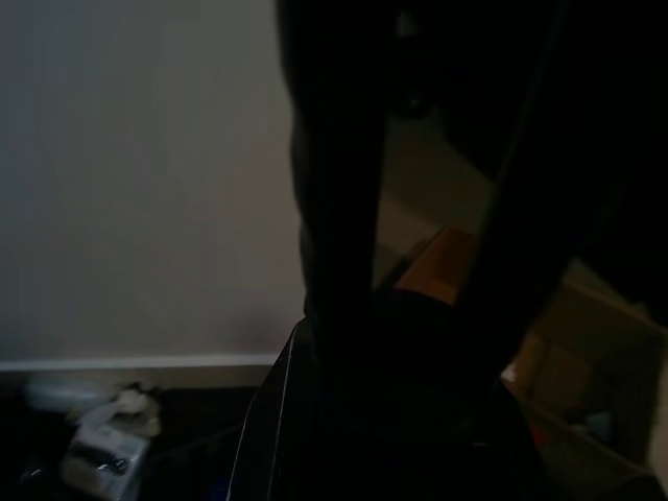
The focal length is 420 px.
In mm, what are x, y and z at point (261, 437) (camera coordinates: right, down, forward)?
(-11, 30, 67)

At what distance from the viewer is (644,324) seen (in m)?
0.76

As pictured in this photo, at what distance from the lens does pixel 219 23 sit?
13.95 inches

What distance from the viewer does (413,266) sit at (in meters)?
0.83

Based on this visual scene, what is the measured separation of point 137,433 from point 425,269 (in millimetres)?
627

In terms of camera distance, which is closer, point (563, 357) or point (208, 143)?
point (208, 143)

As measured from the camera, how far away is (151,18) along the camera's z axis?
0.35 metres

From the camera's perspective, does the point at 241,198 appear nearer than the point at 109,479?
Yes

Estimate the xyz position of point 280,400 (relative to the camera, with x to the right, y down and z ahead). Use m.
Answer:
(-0.008, 0.025, 0.069)

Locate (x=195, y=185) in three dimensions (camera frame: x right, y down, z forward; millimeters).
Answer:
(-151, -68, 472)

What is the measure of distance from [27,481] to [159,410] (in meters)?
0.20

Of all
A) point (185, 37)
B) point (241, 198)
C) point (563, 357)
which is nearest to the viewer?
point (185, 37)

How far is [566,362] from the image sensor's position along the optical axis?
0.87 metres

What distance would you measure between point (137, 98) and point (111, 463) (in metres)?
0.59

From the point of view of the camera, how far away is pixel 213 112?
1.351 ft

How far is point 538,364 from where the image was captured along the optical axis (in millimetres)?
867

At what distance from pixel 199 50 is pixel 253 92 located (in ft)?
0.19

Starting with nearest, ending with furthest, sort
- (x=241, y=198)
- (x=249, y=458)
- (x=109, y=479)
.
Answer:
(x=249, y=458)
(x=241, y=198)
(x=109, y=479)

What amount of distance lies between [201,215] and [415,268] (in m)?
0.48

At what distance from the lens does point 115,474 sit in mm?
673

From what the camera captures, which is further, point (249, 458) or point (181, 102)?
point (181, 102)

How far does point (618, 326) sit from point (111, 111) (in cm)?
89.8

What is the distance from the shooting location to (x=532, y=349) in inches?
35.09
